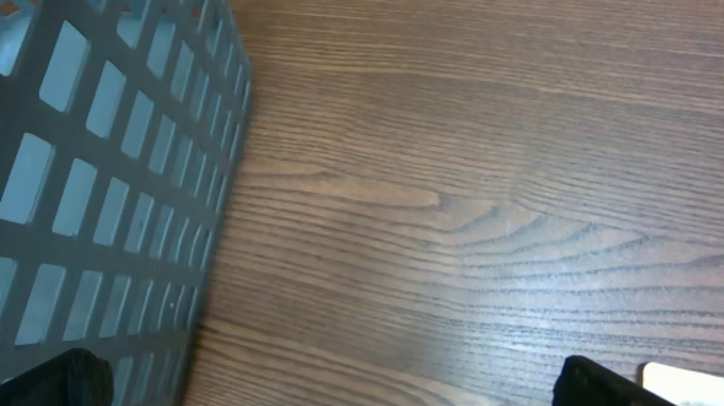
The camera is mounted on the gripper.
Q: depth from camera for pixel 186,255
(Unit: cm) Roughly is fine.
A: 28 cm
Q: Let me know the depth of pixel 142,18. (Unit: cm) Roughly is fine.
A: 19 cm
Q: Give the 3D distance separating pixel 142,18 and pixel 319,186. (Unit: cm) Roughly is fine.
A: 18 cm
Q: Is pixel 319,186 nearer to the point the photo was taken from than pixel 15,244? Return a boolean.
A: False
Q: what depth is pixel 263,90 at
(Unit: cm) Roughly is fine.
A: 37 cm
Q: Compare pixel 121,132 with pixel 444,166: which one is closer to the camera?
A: Pixel 121,132
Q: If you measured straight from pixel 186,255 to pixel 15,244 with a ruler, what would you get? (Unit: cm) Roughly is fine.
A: 14 cm
